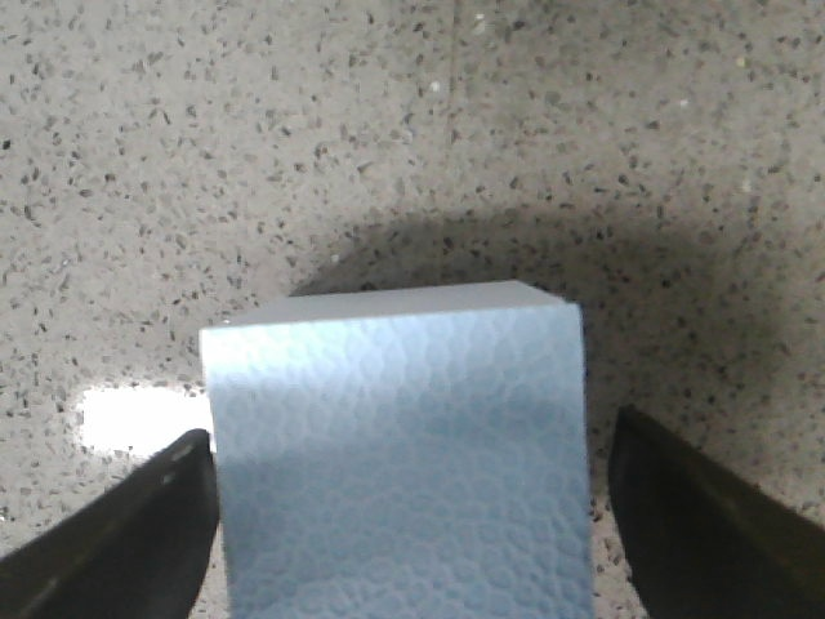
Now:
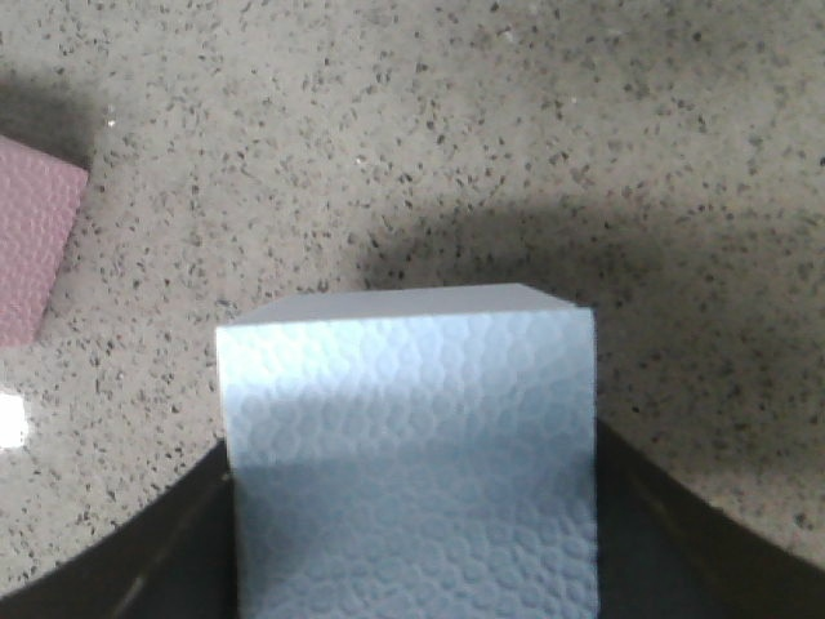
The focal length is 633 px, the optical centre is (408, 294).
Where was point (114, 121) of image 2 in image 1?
out of view
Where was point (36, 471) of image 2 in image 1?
out of view
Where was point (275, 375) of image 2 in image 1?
moved
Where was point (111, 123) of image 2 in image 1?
out of view
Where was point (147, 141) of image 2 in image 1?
out of view
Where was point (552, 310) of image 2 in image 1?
moved
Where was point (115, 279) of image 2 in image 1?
out of view
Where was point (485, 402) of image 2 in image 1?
moved
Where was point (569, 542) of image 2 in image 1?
moved
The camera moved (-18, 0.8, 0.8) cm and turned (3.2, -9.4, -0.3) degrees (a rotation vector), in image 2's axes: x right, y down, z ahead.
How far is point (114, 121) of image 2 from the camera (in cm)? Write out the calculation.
Match in image 1: out of view, so can't triangulate
Estimated depth ≈ 20.2 cm
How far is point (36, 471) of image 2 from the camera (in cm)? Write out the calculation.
Match in image 1: out of view, so can't triangulate
Estimated depth ≈ 21.0 cm
